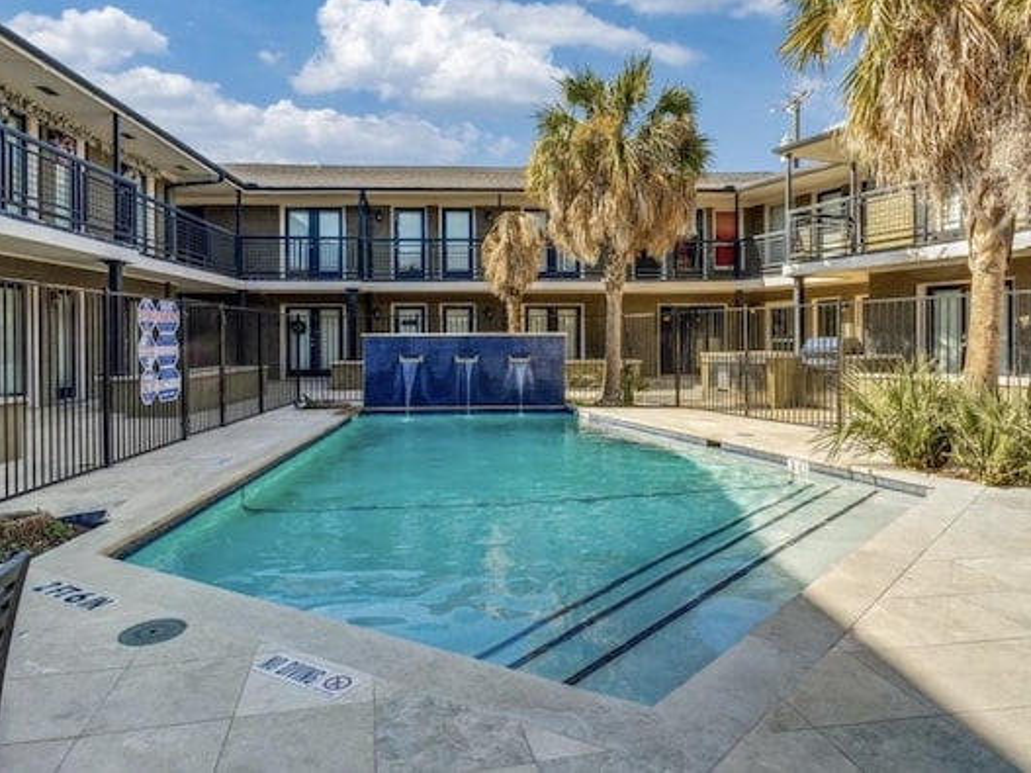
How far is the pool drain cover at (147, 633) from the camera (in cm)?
371.9
